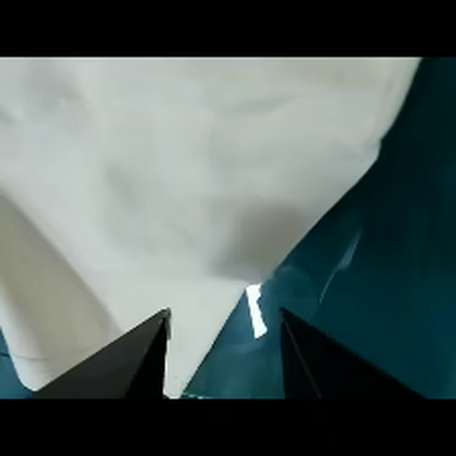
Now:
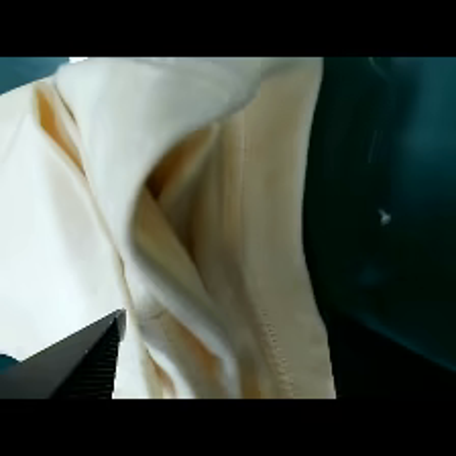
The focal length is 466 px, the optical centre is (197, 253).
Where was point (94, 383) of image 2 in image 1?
on the gripper
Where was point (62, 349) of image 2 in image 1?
on the gripper
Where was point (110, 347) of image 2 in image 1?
on the gripper
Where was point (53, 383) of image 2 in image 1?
on the gripper
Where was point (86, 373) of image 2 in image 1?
on the gripper
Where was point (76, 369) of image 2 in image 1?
on the gripper
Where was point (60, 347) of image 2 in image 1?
on the gripper
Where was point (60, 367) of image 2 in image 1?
on the gripper
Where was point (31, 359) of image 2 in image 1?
on the gripper
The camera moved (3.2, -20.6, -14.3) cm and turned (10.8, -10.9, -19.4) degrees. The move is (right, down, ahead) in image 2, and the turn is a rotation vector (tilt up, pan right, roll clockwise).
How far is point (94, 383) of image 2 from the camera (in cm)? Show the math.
Same point in image 1: it moves with the camera, so can't triangulate
Depth by eye ≈ 14.2 cm
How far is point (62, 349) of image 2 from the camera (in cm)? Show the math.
Same point in image 1: it moves with the camera, so can't triangulate
Depth by eye ≈ 13.0 cm
